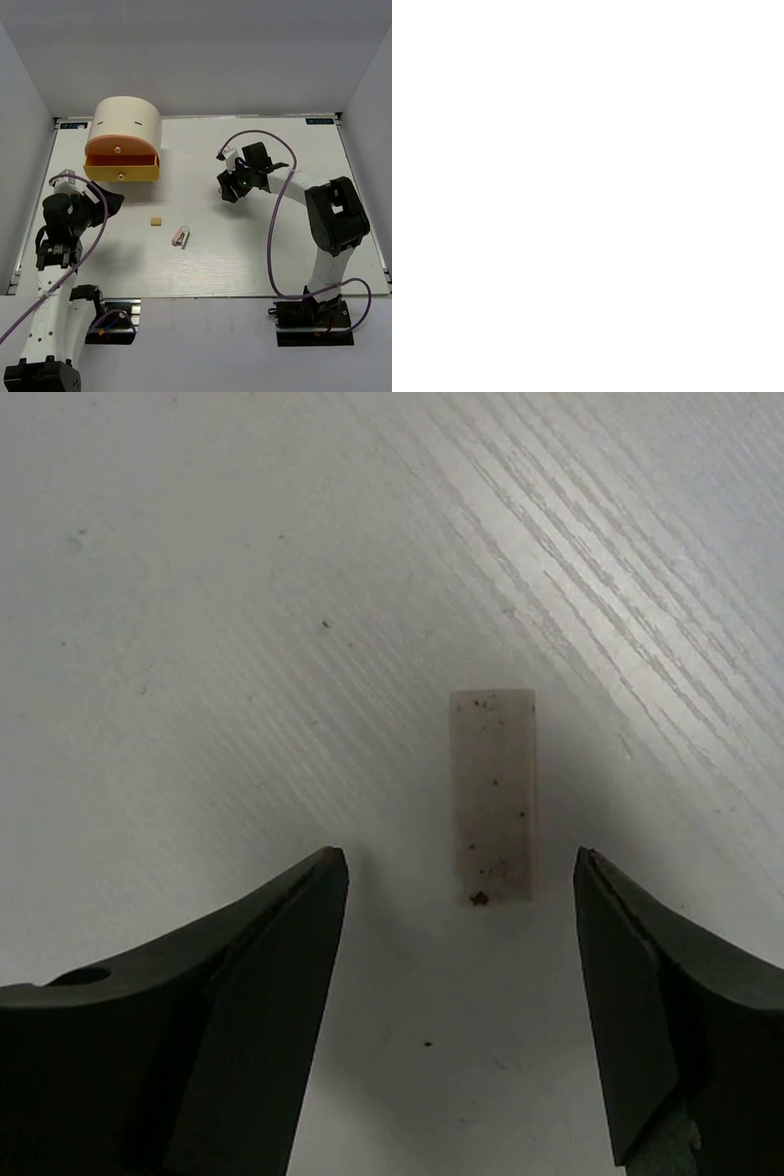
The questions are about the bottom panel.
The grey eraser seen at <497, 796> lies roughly 21 mm from the fingertips.
